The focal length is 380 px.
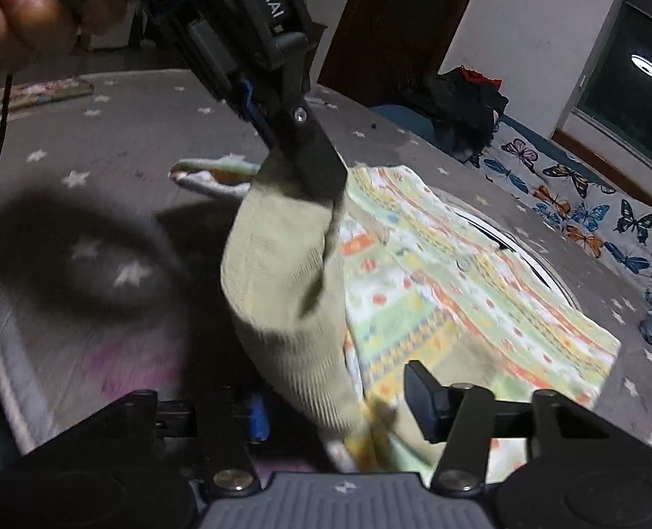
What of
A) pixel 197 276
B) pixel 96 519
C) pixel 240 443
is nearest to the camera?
pixel 96 519

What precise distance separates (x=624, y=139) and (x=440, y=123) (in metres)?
1.593

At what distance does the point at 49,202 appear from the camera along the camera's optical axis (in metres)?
0.226

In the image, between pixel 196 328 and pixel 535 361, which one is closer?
pixel 196 328

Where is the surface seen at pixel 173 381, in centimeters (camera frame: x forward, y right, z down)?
(16.3, -7.1, 5.4)

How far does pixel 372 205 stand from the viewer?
379 millimetres

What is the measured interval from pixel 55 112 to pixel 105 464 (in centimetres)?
45.7

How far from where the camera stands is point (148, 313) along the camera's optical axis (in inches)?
7.41

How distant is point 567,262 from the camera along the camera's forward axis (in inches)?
18.16

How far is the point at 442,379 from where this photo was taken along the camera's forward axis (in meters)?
0.204

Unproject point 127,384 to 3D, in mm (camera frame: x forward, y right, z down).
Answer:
(152, -91, 54)

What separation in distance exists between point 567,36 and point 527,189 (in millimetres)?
969

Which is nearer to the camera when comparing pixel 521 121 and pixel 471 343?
pixel 471 343

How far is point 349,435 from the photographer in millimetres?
140

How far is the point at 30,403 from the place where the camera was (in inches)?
4.85

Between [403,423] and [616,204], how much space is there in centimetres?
193.4

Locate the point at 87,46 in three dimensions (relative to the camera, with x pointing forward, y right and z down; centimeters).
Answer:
(310.0, -265.4, -241.1)

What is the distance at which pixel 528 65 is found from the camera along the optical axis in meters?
1.721

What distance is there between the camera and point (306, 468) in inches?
5.89

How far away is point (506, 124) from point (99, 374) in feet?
6.943

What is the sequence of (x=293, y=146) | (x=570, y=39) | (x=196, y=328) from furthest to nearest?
(x=570, y=39) → (x=196, y=328) → (x=293, y=146)

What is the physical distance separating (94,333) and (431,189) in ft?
1.380

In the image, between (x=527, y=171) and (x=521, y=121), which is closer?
(x=527, y=171)
